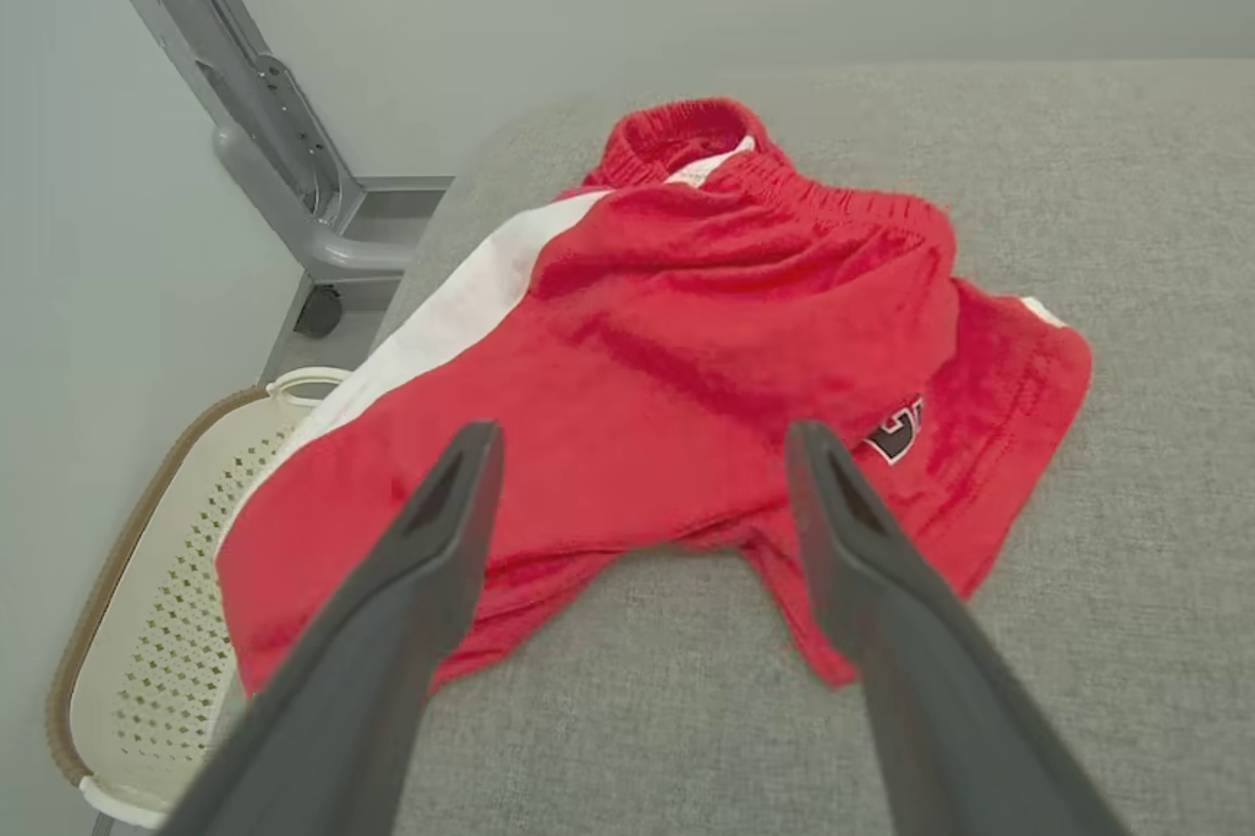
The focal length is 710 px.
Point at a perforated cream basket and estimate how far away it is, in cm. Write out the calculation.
Pixel: (174, 599)
Opposite edges: (97, 811), (252, 388)
Apparent size = √((252 - 97)² + (811 - 388)²) = 451 px
Actual size ≈ 31.8 cm
Depth = focal length × actual size / apparent size = 710 × 31.8 / 451 = 50.1 cm
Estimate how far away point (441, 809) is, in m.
0.20
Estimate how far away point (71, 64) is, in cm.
48.2
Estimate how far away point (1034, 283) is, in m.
0.25
